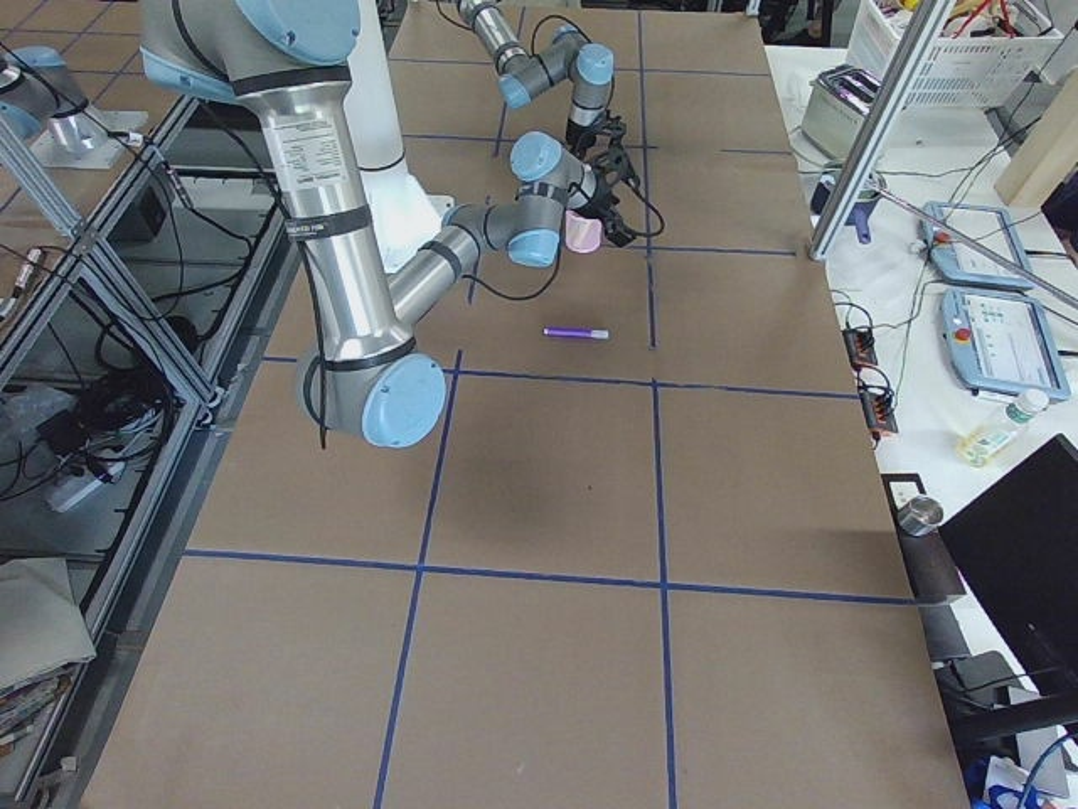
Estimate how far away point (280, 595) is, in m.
1.00
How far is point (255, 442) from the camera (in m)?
1.16
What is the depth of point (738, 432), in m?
1.18
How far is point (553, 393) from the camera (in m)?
1.23
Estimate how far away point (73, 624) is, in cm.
163.9
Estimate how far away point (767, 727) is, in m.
0.89
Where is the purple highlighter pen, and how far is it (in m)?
(568, 332), 1.307 m
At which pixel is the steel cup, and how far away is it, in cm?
(922, 516), 109.3 cm
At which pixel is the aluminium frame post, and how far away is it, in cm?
(927, 29), 101.5 cm
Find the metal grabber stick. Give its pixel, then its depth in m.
(1050, 287), 1.512 m
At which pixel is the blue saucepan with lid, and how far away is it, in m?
(866, 203), 1.640 m
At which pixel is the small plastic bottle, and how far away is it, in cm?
(986, 440), 119.2 cm
